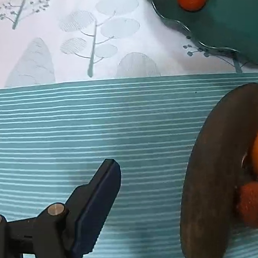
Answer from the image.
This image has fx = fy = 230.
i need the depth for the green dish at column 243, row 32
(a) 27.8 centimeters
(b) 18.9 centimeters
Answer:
(b) 18.9 centimeters
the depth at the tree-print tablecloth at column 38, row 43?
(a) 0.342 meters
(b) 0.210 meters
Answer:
(b) 0.210 meters
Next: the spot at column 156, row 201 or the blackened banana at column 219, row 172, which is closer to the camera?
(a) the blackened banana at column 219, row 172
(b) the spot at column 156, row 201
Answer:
(a) the blackened banana at column 219, row 172
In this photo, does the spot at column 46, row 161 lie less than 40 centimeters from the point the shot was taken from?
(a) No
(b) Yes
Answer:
(b) Yes
